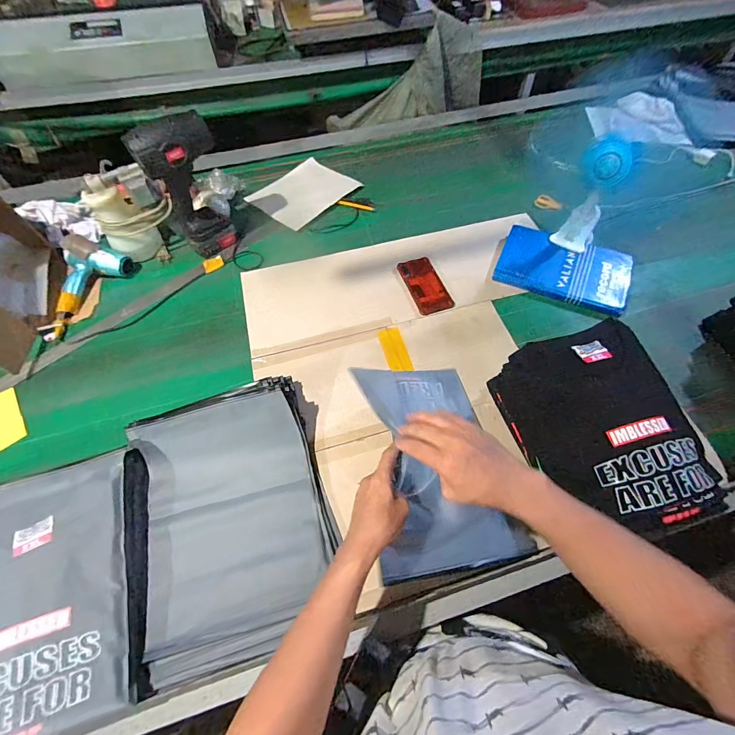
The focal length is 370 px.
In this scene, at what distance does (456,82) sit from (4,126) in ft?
6.098

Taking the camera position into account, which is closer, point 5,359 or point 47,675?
point 47,675

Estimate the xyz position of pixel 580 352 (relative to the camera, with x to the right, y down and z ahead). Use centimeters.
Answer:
(33.4, -2.3, 56.6)

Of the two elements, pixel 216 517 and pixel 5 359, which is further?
pixel 5 359

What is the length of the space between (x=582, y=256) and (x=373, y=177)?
0.619m

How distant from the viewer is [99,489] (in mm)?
580

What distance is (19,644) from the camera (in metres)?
0.488

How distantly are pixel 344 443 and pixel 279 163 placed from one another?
894 millimetres

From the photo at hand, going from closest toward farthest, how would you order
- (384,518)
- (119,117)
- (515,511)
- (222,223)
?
(515,511) → (384,518) → (222,223) → (119,117)

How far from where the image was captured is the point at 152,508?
608 mm

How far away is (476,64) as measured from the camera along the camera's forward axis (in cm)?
159.8

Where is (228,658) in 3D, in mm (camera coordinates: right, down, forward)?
(-191, 404, 521)

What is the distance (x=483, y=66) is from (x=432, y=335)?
62.64 inches

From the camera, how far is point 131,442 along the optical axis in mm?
632

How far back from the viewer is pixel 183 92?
1594mm

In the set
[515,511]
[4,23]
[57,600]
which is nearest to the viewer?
[515,511]

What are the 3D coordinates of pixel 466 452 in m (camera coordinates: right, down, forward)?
(0.109, 0.093, 0.400)

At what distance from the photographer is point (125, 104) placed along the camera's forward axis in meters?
1.596

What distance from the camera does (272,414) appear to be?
62.1cm

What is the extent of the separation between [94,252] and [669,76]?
181.2 cm

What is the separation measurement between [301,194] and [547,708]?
3.656 feet

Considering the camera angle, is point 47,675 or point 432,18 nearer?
point 47,675

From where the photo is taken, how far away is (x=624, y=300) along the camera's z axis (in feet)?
2.523
